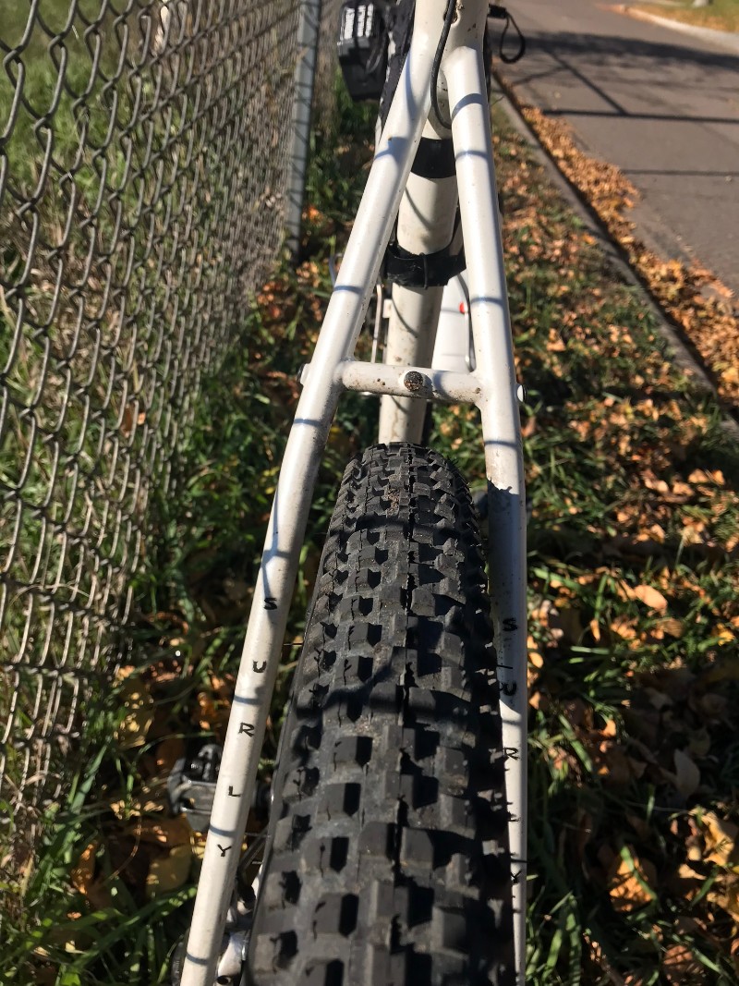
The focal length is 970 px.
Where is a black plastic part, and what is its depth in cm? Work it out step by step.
Position in the image: (422, 267)
Opposite edges: (384, 266), (464, 267)
Size in the image = √((464 - 384)² + (267 - 266)²) = 80 px
Physical size ≈ 4.4 cm
Depth = focal length · physical size / size in the image = 970 · 4.4 / 80 = 53.4 cm
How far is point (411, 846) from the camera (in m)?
0.353
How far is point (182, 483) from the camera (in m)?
0.791
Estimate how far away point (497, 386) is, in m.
0.423
